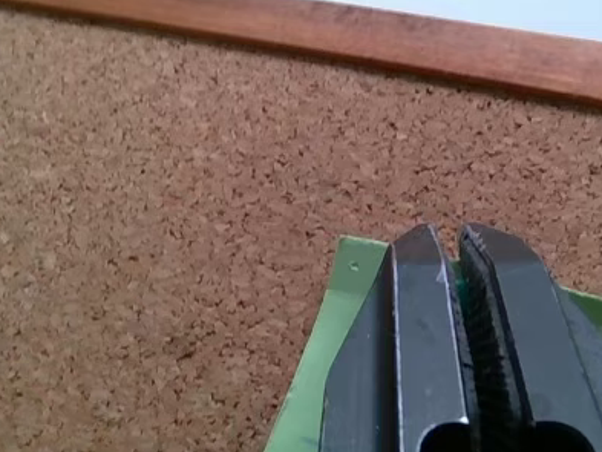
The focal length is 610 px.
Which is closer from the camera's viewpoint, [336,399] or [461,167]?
[336,399]

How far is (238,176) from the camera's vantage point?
0.13 m

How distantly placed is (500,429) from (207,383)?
0.06 m

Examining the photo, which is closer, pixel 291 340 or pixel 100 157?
pixel 291 340

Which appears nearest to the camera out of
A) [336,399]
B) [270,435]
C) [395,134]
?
[336,399]

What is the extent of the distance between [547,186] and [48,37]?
13.4 centimetres

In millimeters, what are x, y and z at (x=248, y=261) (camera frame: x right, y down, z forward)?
(-10, 7, 121)

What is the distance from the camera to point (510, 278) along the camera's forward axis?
0.239 ft

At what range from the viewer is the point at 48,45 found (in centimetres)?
16.5

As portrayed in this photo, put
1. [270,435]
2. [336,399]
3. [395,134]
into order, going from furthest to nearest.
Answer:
1. [395,134]
2. [270,435]
3. [336,399]

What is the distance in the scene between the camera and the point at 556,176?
0.12 m

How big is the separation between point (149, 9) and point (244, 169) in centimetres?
6.1

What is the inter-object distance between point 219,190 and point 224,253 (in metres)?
0.02

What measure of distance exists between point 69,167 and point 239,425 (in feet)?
0.24

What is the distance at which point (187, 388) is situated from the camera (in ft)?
0.36

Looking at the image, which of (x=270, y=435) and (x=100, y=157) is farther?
(x=100, y=157)

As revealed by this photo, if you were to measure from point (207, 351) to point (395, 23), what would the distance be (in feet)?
0.30

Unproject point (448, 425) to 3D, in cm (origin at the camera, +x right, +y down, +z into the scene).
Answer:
(1.5, 2.0, 5.8)

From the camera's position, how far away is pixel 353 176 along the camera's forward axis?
0.418 ft

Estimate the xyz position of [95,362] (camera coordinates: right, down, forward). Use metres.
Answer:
(-0.037, 0.025, 0.115)

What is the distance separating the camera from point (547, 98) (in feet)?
0.43

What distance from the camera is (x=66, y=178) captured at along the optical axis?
0.457ft

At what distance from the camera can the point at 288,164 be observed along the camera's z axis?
0.432 ft
